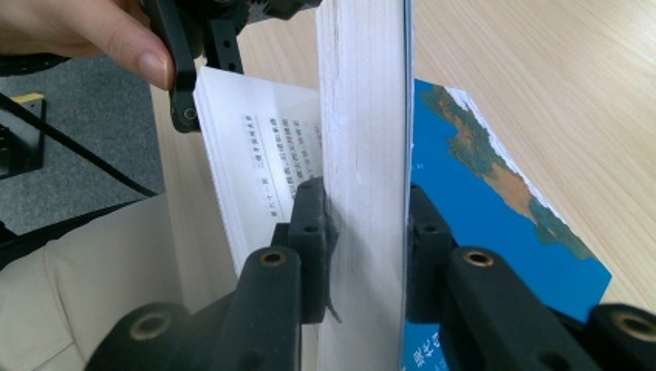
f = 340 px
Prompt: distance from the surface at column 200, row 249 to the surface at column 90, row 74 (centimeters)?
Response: ~142.6 centimeters

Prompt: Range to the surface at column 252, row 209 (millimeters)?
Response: It's about 131 millimeters away.

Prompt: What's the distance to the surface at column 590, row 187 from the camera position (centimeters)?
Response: 28.6 centimeters.

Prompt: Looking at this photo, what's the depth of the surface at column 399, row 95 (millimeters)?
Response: Around 81 millimeters.

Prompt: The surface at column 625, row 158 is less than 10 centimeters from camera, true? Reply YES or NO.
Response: NO.

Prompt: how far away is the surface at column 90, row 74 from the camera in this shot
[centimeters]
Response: 131.9 centimeters from the camera.

